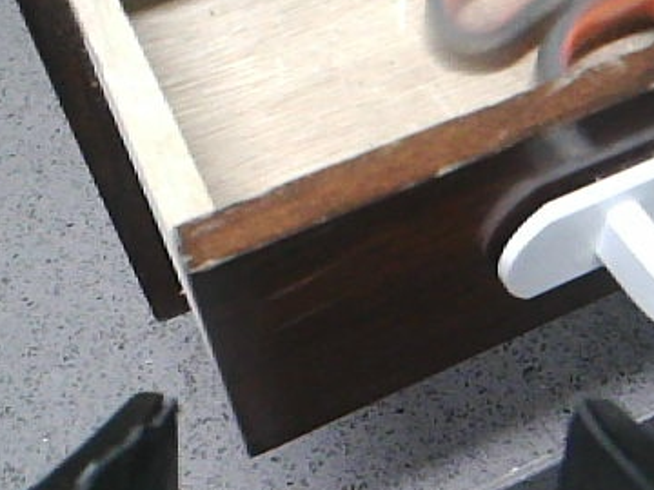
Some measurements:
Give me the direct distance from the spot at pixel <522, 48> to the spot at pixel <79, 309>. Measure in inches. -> 7.9 inches
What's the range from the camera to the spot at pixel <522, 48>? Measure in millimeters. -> 254 millimeters
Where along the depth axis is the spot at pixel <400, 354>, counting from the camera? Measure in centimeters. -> 18.2 centimeters
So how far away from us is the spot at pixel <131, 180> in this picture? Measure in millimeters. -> 288 millimeters
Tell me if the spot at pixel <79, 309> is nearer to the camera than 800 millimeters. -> yes
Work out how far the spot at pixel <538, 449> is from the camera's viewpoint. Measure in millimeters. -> 309 millimeters
